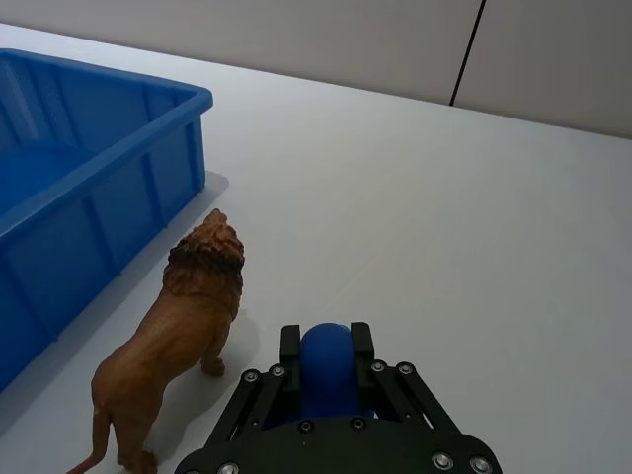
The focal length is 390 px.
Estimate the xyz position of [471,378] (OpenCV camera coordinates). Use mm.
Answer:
(81, 73, 200)

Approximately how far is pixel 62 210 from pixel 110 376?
0.081 m

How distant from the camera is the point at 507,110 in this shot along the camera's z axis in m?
0.480

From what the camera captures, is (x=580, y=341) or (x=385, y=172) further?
(x=385, y=172)

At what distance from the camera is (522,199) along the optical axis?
1.109 feet

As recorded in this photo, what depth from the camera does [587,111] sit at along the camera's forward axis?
0.459 metres

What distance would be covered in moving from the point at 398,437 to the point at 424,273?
0.164m

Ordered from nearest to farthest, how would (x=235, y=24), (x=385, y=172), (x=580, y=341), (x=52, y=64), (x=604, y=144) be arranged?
1. (x=580, y=341)
2. (x=52, y=64)
3. (x=385, y=172)
4. (x=604, y=144)
5. (x=235, y=24)

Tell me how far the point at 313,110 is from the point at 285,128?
60mm

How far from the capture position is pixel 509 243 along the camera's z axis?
28.9 cm

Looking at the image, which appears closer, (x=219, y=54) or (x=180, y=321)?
(x=180, y=321)

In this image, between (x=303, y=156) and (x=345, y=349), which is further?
(x=303, y=156)

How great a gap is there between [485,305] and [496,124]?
11.61 inches

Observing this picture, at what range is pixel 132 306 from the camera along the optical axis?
0.700ft

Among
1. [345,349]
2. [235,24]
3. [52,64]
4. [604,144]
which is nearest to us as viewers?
[345,349]

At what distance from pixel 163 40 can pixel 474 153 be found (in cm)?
43.8

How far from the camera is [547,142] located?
16.88 inches

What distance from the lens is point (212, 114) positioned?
41.1 cm

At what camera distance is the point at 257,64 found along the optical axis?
52.4 cm

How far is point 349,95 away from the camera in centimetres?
47.8

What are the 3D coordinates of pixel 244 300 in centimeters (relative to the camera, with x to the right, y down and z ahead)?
(-4.1, 3.7, 22.6)

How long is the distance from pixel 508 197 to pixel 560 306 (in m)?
0.123

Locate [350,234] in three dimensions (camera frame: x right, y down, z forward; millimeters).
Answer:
(26, -2, 281)
